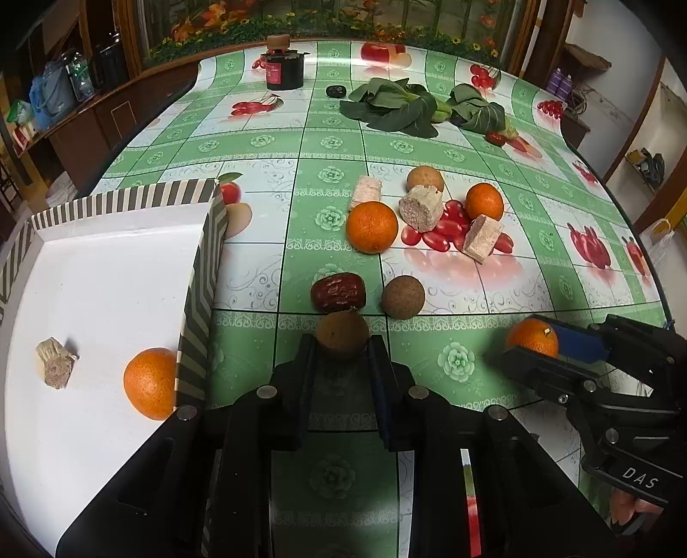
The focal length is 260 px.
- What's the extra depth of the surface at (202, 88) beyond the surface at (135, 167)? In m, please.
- About 0.129m
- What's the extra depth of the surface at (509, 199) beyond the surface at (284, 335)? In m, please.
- About 0.076m
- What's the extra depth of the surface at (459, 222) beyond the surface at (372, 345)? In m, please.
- About 0.071m
